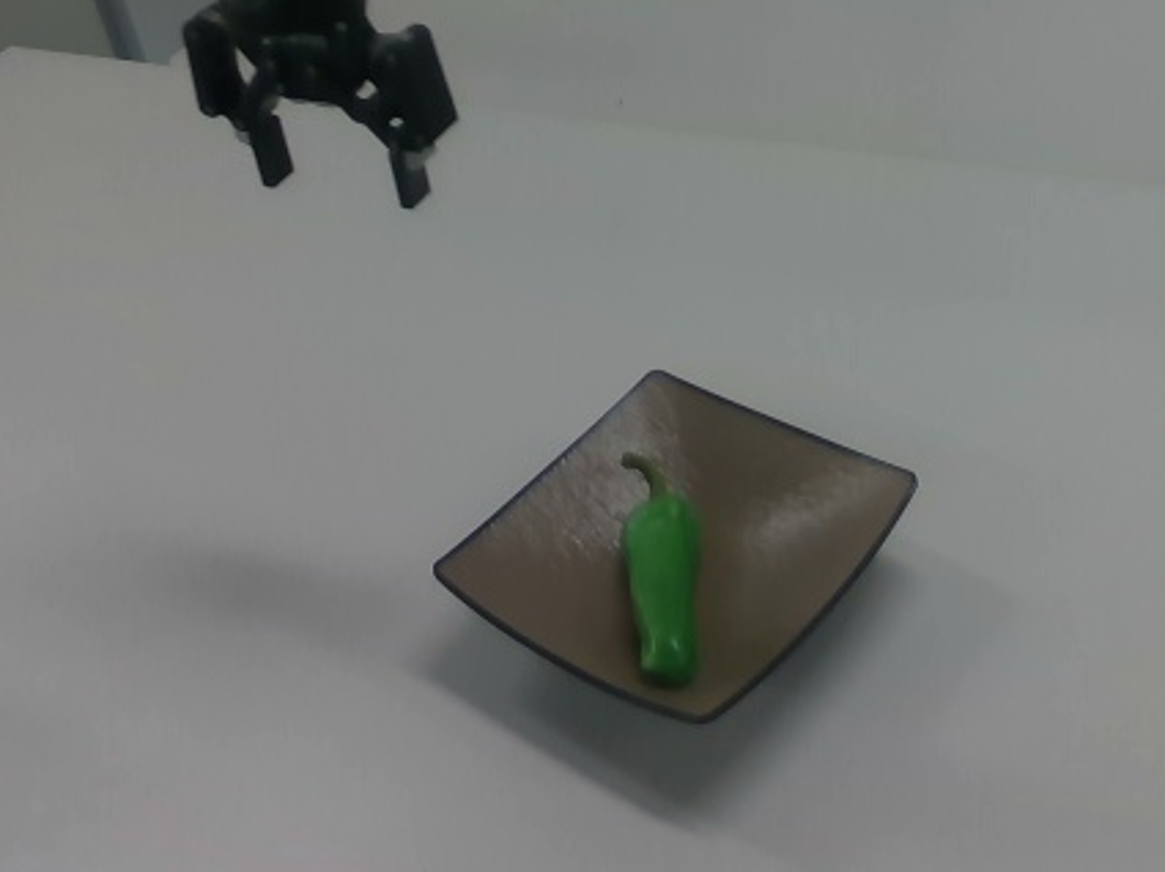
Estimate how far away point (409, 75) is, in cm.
84.5
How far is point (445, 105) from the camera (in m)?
0.873
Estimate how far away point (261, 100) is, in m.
0.891
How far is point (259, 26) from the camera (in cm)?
83.2
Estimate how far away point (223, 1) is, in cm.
83.8
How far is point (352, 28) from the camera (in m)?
0.850
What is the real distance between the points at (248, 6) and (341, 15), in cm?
4.6
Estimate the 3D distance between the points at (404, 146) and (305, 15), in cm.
8.8
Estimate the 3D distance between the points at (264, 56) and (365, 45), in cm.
5.8
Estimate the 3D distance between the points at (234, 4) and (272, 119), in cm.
11.1
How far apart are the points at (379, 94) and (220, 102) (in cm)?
10.2
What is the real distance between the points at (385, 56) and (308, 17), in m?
0.042
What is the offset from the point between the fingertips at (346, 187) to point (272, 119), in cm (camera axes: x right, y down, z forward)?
-4.2, -3.8, 0.2
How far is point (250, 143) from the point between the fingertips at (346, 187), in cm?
5.8
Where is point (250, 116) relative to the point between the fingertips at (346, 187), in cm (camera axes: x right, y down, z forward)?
-4.8, -3.9, -1.9
